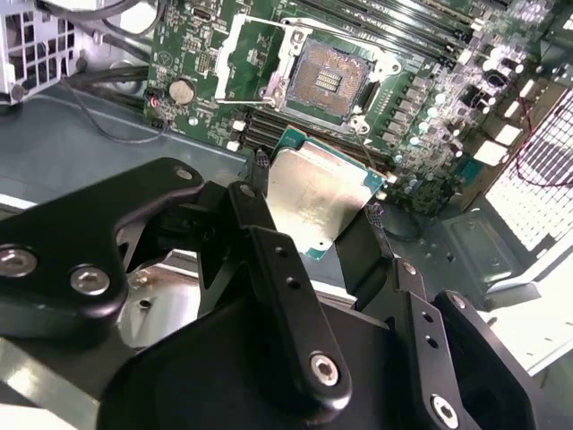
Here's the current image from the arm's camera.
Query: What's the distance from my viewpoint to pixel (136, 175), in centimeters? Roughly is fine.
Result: about 10 cm
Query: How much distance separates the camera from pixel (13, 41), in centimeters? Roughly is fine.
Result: about 22 cm
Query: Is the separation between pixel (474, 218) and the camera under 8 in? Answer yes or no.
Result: no
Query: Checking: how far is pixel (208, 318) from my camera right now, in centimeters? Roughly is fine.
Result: about 7 cm
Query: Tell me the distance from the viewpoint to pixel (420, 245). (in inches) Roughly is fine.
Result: about 13 in
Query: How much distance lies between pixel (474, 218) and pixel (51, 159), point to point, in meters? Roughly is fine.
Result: about 0.33 m
